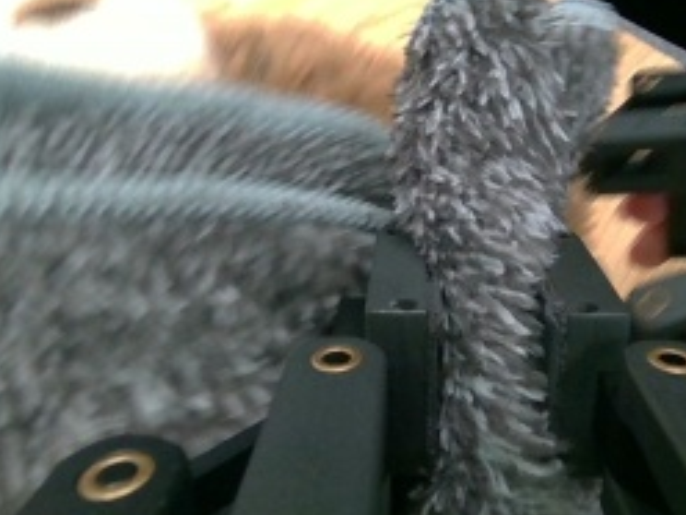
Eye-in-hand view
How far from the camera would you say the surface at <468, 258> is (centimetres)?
The camera is 9.1 centimetres from the surface at <468, 258>.
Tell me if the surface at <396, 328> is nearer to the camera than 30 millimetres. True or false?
false
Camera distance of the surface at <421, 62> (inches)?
I'd estimate 3.9 inches.
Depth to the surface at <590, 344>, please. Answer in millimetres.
That's 78 millimetres.
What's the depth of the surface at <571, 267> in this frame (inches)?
I'd estimate 3.6 inches.
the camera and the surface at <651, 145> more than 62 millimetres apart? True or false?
true
